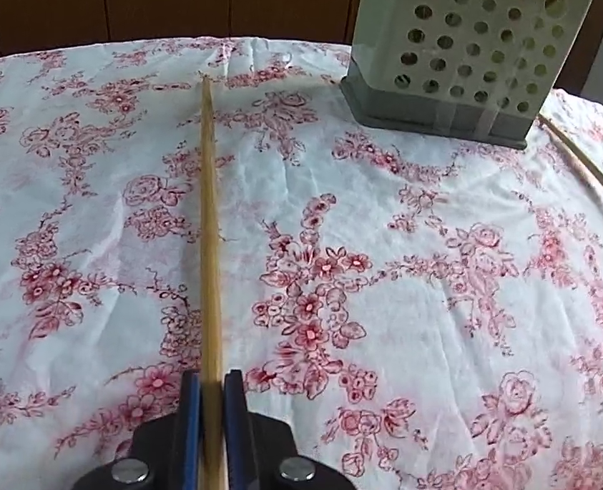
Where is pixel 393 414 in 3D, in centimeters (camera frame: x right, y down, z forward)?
(3.1, 5.3, 13.1)

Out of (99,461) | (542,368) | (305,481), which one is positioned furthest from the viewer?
(542,368)

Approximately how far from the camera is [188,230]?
16.8 centimetres

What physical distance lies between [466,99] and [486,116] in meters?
0.021

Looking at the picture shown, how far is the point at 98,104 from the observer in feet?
0.733

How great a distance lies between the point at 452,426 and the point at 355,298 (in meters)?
0.058

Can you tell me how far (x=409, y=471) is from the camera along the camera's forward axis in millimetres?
119

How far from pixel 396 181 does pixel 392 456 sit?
13.3 centimetres

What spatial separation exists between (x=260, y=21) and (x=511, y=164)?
120.5 cm

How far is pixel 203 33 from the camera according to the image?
1.235 metres

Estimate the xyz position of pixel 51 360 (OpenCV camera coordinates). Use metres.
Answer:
(-0.079, 0.037, 0.120)

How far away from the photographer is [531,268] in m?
0.191

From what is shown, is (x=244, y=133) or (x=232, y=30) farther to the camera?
(x=232, y=30)

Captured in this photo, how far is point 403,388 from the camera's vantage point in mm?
139

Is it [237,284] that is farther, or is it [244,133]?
[244,133]

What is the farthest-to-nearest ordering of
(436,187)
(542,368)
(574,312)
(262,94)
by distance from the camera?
(262,94) → (436,187) → (574,312) → (542,368)

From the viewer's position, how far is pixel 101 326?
0.133 meters

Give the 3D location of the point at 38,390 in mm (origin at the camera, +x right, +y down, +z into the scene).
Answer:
(-80, 45, 113)

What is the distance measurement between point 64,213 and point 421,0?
0.644 feet

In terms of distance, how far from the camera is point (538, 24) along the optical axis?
0.202m

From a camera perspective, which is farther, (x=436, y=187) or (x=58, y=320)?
(x=436, y=187)

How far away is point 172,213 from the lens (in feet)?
0.568

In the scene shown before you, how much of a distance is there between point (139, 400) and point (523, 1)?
25.9 cm
